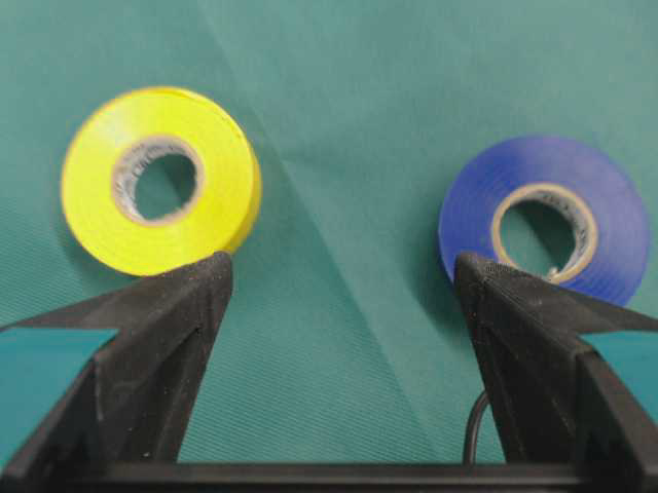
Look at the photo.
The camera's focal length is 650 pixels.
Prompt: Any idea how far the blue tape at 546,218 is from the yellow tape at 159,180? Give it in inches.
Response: 6.1 inches

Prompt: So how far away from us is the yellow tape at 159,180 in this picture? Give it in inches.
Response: I'd estimate 10.6 inches.

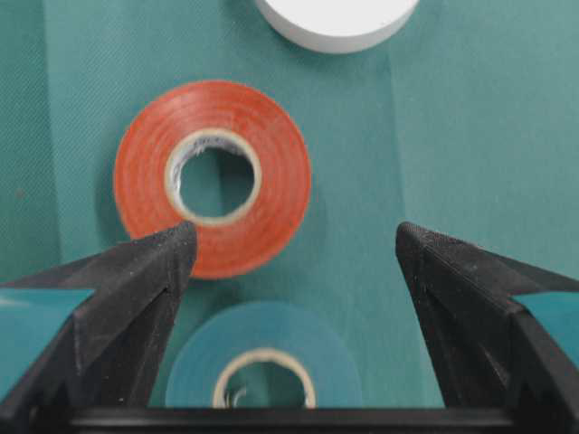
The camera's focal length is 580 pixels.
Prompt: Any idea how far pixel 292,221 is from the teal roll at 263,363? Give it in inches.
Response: 2.3 inches

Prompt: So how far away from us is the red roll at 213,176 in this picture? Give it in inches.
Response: I'd estimate 9.2 inches.

